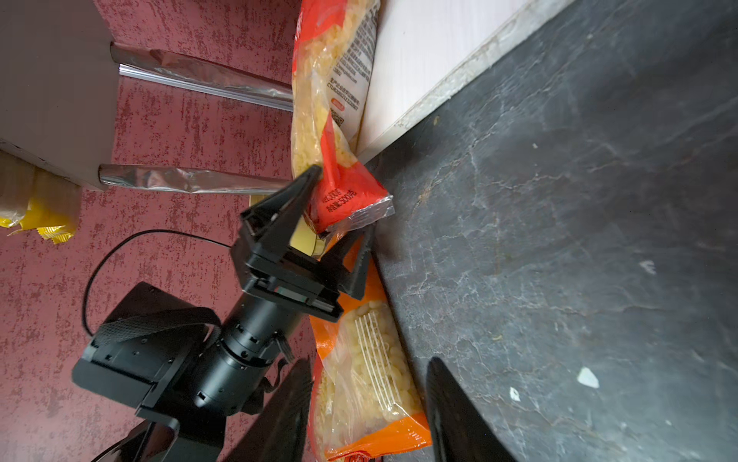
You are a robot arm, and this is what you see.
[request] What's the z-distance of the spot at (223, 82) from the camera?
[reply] ~0.416 metres
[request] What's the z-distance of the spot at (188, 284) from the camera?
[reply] ~0.542 metres
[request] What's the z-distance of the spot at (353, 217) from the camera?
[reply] ~0.225 metres
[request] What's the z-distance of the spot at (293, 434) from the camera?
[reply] ~0.075 metres
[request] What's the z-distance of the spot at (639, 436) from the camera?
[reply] ~0.113 metres
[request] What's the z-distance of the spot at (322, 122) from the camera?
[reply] ~0.207 metres
